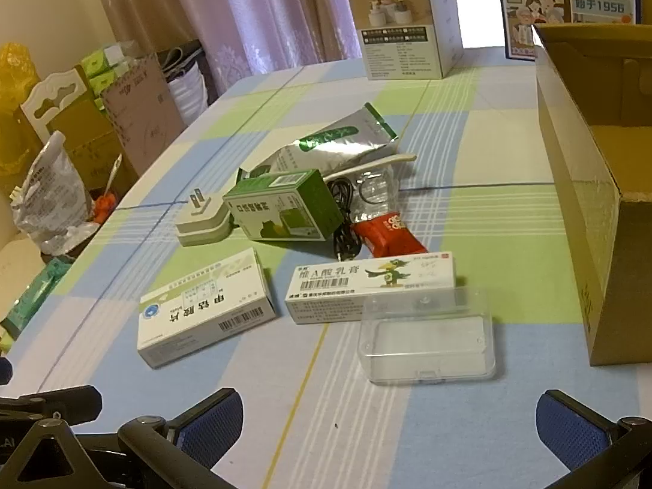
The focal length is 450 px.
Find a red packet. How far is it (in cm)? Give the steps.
Position in the image: (385, 234)
Edges: (371, 252), (405, 226)
Apparent size = √((405 - 371)² + (252 - 226)²) = 43 px
Physical size ≈ 3.5 cm
Distance from the camera = focal length × physical size / apparent size = 450 × 3.5 / 43 = 36.6 cm
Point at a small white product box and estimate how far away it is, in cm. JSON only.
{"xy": [222, 299], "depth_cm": 33.9}
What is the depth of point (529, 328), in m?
0.294
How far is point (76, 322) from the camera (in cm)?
40.1
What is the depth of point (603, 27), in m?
0.372
